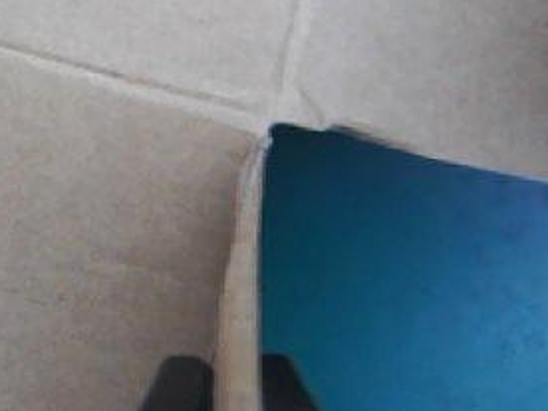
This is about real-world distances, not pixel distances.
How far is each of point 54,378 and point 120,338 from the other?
0.016m

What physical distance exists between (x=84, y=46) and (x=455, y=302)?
0.082 m

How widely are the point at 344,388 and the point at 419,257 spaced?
0.029 meters

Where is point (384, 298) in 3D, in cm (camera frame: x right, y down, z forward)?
(2.0, 1.7, 18.3)

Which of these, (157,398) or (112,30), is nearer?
(157,398)

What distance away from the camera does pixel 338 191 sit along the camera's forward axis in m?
0.179

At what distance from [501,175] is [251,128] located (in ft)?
0.148

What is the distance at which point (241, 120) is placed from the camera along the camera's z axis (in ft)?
0.581

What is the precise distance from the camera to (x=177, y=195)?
18.1 centimetres

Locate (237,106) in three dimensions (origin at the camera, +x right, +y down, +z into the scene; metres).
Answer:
(-0.007, -0.018, 0.177)

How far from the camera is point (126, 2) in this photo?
17.4 centimetres

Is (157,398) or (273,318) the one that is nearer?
(157,398)

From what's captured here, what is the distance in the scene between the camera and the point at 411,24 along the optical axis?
17.2cm

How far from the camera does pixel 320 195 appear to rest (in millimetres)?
180

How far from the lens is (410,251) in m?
0.181

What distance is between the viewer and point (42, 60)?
6.99 inches

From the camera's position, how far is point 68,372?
0.628 ft

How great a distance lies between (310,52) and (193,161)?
29 mm

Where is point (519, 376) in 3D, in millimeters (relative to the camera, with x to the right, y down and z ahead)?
(45, 31, 184)

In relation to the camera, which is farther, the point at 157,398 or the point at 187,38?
the point at 187,38
